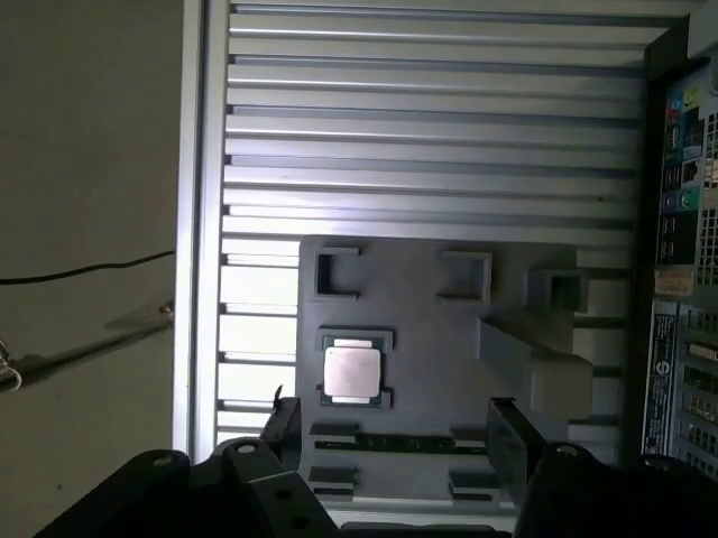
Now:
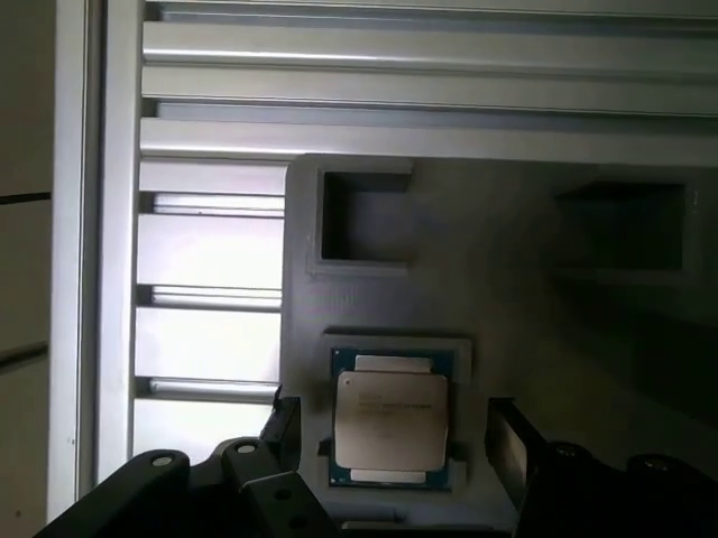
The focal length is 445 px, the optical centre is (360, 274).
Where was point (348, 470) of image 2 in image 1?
[331, 396]
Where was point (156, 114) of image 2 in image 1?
[230, 213]
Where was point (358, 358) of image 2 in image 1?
[336, 340]
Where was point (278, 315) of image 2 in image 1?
[296, 319]
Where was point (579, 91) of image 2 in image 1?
[452, 201]
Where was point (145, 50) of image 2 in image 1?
[225, 180]
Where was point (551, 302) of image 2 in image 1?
[436, 312]
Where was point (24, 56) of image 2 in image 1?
[66, 95]
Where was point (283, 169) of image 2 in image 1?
[297, 242]
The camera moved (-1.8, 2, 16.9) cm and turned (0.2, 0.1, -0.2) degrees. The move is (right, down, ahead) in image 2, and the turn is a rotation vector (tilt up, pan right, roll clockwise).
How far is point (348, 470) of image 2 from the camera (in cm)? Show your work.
In image 1: (331, 396)
Lens distortion: small
Corrected for the turn = (331, 396) rotated by (-0.2, -0.1, 0.2) degrees = (330, 398)
Parallax in y = 398 − 470 = -72 px
Pixels from centre = 398 − 274 = 124 px
Depth = (focal length × move down − pixels from centre × move ahead) / parallax = (445 × 2 − 124 × 16.9) / (-72) = (890 − 2095.6) / (-72) = -1205.6 / (-72) = 16.7 cm
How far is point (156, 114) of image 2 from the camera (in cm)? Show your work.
In image 1: (230, 213)
Lens distortion: small
Corrected for the turn = (230, 213) rotated by (-0.2, -0.1, 0.2) degrees = (229, 214)
Parallax in y = 214 − 114 = 100 px
Pixels from centre = 214 − 274 = -60 px
Depth = (focal length × move down − pixels from centre × move ahead) / parallax = (445 × 2 − (-60) × 16.9) / 100 = (890 − (-1014)) / 100 = 1904 / 100 = 19.0 cm
